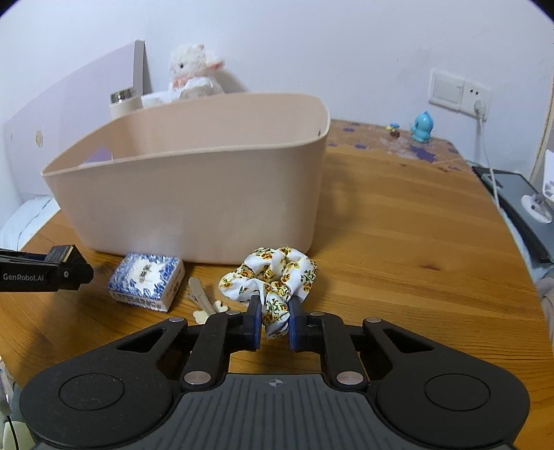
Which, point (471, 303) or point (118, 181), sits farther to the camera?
point (471, 303)

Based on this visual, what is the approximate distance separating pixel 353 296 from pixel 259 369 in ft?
0.320

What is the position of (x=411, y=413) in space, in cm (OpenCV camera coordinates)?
(2.9, 3.7, 4.1)

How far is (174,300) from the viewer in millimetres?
210

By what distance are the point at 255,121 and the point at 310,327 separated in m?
0.296

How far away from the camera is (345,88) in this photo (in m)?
0.527

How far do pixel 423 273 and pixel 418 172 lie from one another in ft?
0.762

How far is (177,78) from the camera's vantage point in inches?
19.62

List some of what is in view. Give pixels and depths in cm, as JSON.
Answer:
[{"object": "wooden tabletop", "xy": [398, 242], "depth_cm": 25.3}, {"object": "floral fabric scrunchie", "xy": [274, 273], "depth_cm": 15.0}, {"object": "beige plastic tub", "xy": [194, 194], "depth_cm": 17.0}]

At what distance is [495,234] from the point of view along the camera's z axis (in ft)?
0.837

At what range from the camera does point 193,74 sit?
49.3cm

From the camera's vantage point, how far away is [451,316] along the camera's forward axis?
0.182 metres

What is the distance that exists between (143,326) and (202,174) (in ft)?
0.443

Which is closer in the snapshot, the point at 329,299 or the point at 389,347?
the point at 389,347

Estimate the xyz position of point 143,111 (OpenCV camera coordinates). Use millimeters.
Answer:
(-199, -195, 311)

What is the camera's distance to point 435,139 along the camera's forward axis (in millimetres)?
511

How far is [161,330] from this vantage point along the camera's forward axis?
0.081 meters

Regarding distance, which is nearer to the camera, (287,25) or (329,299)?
(329,299)
